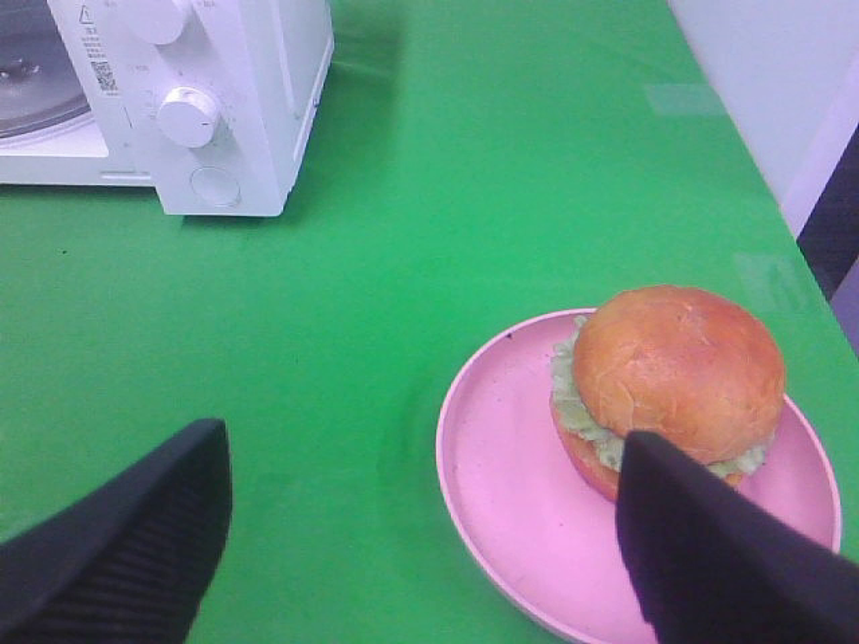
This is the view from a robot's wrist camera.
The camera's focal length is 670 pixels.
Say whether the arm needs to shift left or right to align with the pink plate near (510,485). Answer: Right.
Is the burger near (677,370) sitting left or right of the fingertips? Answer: Right.
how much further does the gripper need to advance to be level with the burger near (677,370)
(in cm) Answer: 15.3 centimeters.
